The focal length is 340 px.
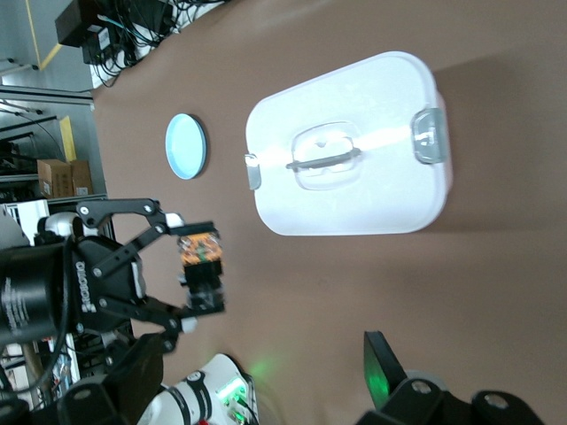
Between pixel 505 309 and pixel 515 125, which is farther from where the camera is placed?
pixel 505 309

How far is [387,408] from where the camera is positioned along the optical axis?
92mm

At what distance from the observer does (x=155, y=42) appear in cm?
101.1

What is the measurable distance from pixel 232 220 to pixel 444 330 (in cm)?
56.0

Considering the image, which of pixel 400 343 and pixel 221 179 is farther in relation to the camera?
pixel 221 179

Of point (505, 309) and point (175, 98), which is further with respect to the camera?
point (175, 98)

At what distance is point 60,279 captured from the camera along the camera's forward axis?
271 millimetres

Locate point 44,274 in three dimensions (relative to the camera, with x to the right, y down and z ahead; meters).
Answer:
(-0.185, 0.047, 0.262)

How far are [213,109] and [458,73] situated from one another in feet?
1.953

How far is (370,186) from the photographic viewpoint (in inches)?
18.84

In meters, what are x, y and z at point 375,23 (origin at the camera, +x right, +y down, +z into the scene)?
(0.156, -0.331, 0.591)

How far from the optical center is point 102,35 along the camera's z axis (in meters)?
1.152

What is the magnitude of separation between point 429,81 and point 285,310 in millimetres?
608

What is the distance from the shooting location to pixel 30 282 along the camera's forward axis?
257 mm

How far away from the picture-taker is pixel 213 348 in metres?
1.078

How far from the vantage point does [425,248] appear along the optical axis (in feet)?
1.957

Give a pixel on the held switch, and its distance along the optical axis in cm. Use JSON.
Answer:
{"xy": [200, 251], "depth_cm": 28.3}

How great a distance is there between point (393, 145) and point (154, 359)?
15.47 inches
